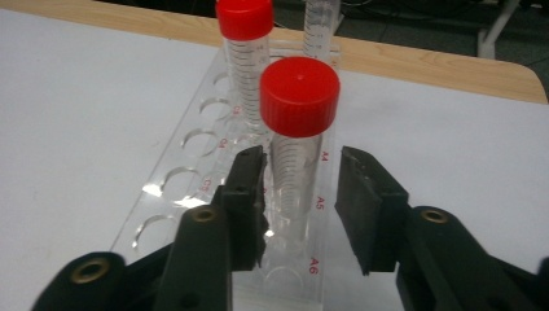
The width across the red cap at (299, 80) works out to 2 cm.
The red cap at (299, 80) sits 7 cm from the camera.
